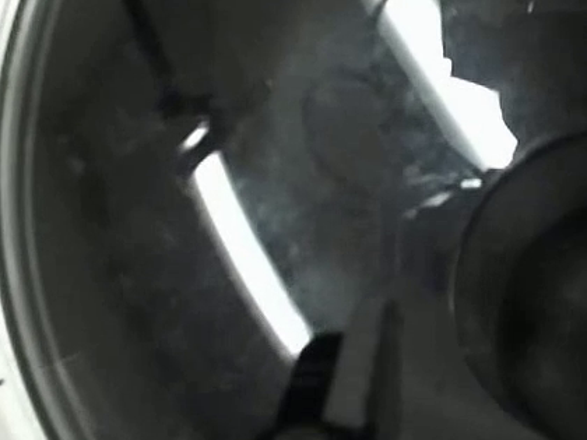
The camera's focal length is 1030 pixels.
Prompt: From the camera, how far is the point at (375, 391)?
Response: The point at (375, 391) is at a depth of 0.129 m.

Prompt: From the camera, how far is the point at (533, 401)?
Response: The point at (533, 401) is at a depth of 0.144 m.

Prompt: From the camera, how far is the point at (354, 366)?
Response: The point at (354, 366) is at a depth of 0.136 m.

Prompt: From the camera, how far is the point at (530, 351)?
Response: The point at (530, 351) is at a depth of 0.142 m.

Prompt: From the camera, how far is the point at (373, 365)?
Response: The point at (373, 365) is at a depth of 0.134 m.

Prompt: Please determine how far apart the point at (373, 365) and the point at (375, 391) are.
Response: The Euclidean distance from the point at (373, 365) to the point at (375, 391) measures 0.005 m.

